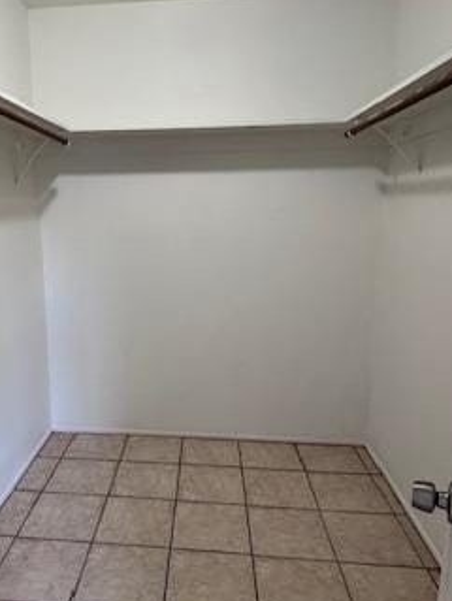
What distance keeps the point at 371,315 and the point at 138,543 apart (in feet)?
5.44

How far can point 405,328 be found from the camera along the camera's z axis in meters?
2.37

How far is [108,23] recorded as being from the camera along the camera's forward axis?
2.43 metres

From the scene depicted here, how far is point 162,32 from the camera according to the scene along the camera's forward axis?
2.45 m

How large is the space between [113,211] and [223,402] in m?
1.26

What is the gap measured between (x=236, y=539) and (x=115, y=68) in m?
2.32

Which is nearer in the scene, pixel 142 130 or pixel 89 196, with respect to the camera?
pixel 142 130

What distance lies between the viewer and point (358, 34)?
2.51m

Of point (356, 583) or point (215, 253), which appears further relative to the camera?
point (215, 253)

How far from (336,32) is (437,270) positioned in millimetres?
1307

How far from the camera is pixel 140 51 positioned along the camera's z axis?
8.07ft

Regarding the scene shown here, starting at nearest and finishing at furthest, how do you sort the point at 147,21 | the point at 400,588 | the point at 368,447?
the point at 400,588, the point at 147,21, the point at 368,447

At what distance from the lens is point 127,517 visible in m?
2.14

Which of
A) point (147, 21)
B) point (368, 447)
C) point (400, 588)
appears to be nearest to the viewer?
point (400, 588)

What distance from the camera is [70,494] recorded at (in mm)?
2268

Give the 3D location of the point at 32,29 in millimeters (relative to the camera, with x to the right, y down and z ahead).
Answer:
(-1024, -1433, 2422)

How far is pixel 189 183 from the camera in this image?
261 centimetres

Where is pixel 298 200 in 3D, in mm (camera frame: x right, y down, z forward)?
(357, -529, 2658)

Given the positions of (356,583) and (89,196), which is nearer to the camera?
(356,583)

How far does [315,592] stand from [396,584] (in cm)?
31

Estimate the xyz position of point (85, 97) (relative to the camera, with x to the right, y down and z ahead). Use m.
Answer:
(-0.76, -1.09, 2.49)

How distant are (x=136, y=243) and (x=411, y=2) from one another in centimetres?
170

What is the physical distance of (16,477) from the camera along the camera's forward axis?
2329 millimetres
